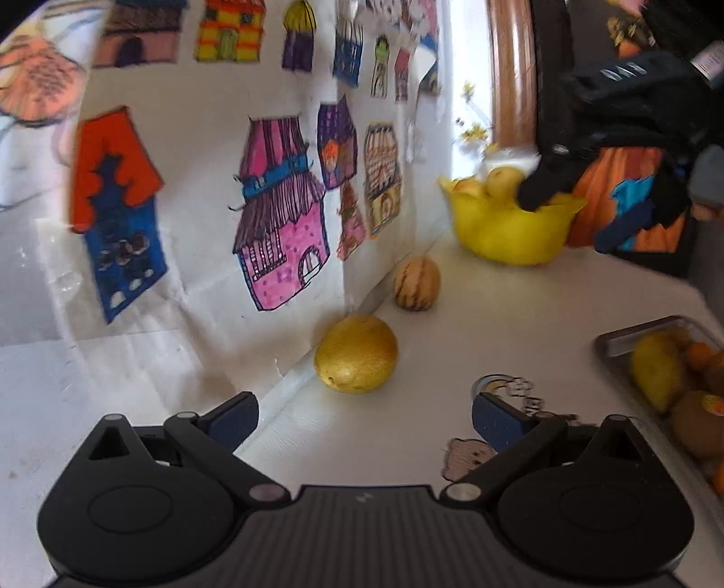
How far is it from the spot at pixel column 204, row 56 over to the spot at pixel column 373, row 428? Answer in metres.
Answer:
0.230
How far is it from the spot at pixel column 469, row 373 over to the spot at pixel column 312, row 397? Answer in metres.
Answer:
0.122
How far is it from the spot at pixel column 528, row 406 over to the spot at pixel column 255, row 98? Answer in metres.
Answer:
0.262
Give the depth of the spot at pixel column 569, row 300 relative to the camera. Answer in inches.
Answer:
13.6
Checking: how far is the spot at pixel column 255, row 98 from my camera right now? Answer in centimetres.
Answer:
13.9
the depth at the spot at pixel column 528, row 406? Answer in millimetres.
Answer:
218
